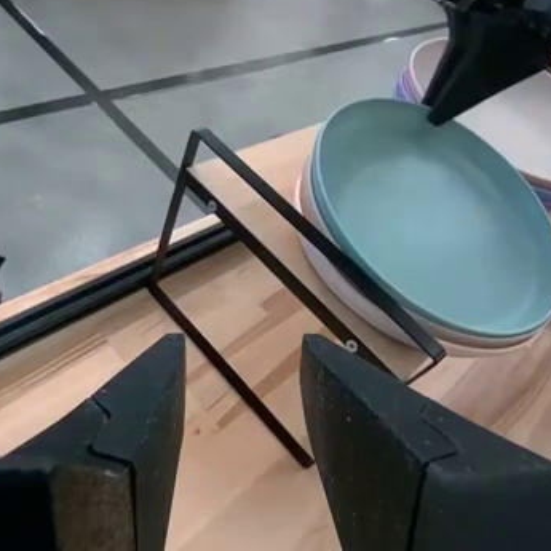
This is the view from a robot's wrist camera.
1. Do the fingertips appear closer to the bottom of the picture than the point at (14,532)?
no
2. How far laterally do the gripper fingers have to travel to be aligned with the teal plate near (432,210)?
14.9 cm to the right
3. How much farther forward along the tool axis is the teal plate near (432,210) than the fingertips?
25.7 cm
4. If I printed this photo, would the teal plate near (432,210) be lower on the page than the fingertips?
no
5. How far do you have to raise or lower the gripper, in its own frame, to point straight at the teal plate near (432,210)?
3.0 cm down
